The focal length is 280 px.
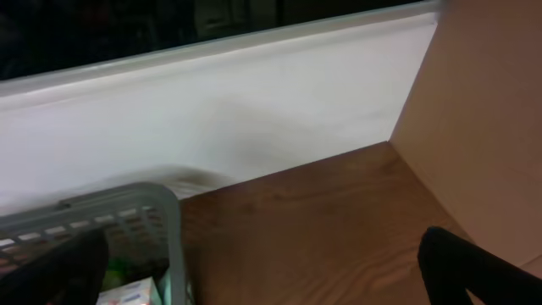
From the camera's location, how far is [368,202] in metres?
0.70

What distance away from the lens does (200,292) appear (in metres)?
0.57

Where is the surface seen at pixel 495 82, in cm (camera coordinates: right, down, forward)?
(41.0, -12.4, 49.0)

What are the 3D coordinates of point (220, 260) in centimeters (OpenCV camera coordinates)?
(-10.8, 24.6, 61.8)

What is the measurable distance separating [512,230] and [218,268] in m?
0.60

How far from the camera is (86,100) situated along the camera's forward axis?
1.504 feet

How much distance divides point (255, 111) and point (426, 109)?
1.367 feet

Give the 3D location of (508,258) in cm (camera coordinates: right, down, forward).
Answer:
(48.4, 21.7, 54.9)

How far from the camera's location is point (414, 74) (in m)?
0.66

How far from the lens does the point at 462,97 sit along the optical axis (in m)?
0.56

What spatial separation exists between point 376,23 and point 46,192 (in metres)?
0.76

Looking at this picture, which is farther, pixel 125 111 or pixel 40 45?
pixel 40 45

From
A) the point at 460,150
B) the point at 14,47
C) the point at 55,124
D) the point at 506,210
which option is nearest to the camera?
the point at 55,124

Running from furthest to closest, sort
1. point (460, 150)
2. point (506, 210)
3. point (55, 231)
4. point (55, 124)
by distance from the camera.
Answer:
point (460, 150) > point (506, 210) > point (55, 124) > point (55, 231)

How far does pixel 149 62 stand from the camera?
459mm

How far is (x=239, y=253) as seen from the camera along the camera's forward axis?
2.054 ft

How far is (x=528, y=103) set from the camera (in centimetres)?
44.8

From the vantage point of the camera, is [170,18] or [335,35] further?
[170,18]

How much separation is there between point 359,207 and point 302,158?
195 mm

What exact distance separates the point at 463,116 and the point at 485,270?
62.0 cm

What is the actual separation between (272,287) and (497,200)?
19.15 inches

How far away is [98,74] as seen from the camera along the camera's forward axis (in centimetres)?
44.2

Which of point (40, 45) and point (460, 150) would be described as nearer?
point (460, 150)
